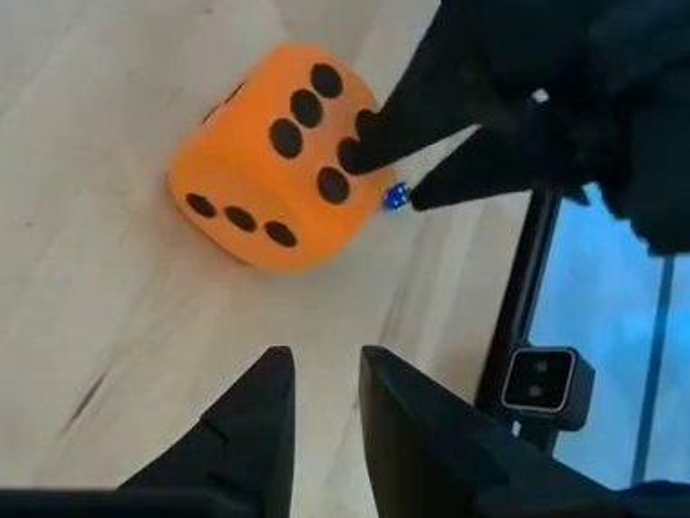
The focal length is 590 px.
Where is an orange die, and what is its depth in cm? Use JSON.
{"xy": [267, 192], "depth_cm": 25.2}
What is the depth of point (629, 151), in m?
0.218
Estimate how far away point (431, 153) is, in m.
0.409
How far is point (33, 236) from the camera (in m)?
0.267
